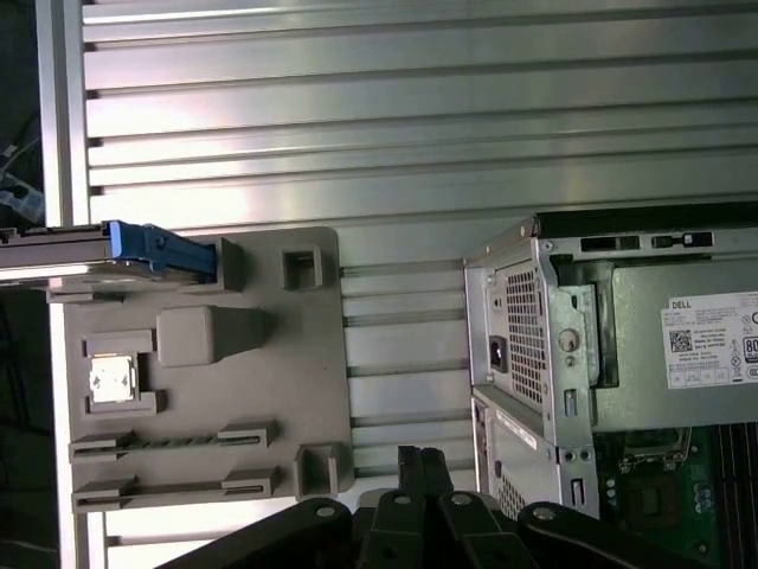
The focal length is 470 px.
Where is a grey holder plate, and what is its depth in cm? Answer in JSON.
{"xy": [310, 357], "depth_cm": 36.3}
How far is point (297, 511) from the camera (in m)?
0.107
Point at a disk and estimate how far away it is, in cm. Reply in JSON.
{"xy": [133, 243], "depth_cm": 21.3}
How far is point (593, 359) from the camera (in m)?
0.203
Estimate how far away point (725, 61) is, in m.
0.381
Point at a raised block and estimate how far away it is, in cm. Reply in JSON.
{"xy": [207, 334], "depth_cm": 22.5}
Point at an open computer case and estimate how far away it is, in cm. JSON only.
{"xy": [508, 307], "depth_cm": 30.5}
